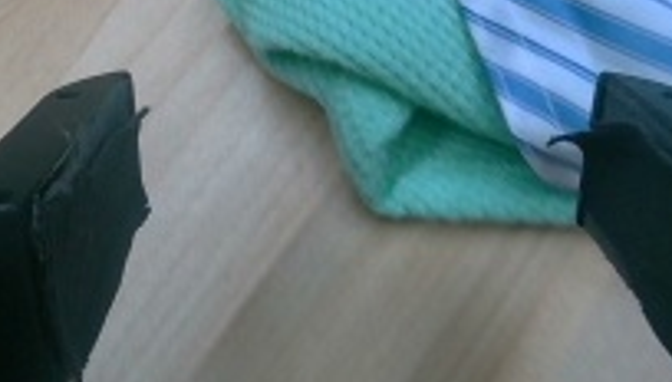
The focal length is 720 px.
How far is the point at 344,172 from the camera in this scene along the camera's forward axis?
0.137 m

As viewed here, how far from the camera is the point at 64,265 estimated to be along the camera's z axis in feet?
0.255

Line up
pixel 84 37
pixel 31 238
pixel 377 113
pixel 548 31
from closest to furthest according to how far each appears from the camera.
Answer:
pixel 31 238
pixel 548 31
pixel 377 113
pixel 84 37

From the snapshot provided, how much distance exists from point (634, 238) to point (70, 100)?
0.074 meters

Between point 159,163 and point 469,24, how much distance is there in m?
0.065

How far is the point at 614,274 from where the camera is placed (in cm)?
13.0

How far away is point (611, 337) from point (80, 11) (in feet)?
0.409

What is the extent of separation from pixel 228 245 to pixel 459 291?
1.67 inches

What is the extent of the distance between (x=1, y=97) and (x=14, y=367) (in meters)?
0.088

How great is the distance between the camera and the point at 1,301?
0.073 metres

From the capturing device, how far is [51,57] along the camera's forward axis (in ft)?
0.488

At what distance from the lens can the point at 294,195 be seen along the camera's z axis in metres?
0.136

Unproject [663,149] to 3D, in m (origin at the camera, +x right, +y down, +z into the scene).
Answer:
(0.037, -0.005, 0.083)

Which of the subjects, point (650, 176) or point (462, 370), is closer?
point (650, 176)

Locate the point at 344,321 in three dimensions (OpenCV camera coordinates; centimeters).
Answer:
(0.1, 2.3, 12.8)

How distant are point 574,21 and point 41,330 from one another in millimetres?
86

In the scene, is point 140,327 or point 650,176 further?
point 140,327

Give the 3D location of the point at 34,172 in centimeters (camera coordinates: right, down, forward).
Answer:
(-3.3, -0.2, 7.6)

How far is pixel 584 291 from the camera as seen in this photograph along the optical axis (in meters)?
0.129

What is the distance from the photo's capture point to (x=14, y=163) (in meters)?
0.078

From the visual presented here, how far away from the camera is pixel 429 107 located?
0.127 metres

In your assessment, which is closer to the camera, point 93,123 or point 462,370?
point 93,123

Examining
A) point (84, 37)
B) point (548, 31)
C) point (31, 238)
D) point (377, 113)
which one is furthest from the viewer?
point (84, 37)
